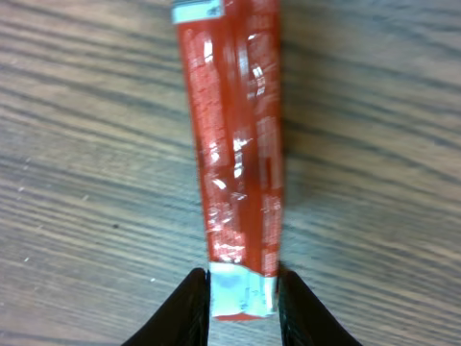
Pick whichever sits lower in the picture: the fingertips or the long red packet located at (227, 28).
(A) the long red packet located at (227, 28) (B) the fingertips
B
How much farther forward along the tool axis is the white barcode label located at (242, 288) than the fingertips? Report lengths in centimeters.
1.1 cm
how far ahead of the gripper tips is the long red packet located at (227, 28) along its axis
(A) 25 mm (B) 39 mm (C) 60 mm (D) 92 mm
A
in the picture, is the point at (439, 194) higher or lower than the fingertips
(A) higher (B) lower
A
